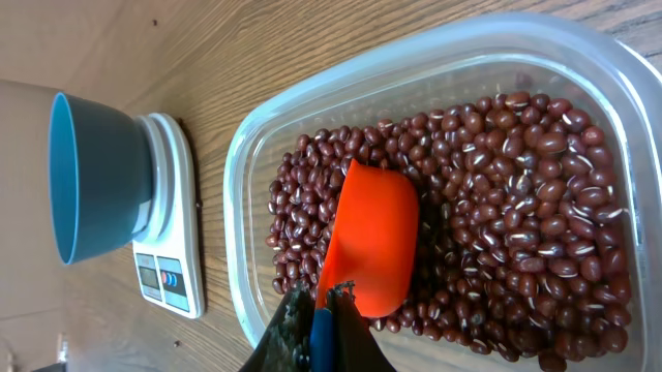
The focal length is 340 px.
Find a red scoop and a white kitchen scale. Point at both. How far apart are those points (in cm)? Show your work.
Red scoop: at (370, 252), depth ≈ 11.8 cm
White kitchen scale: at (167, 257), depth ≈ 35.5 cm
Offset across the image ≈ 19.4 cm
Depth offset = 35.5 − 11.8 = 23.7 cm
Total distance = √(offset across the image² + depth offset²) = √(19.4² + 23.7²) = 30.6 cm
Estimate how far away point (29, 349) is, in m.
0.89
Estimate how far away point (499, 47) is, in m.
0.08
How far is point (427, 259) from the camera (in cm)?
13.6
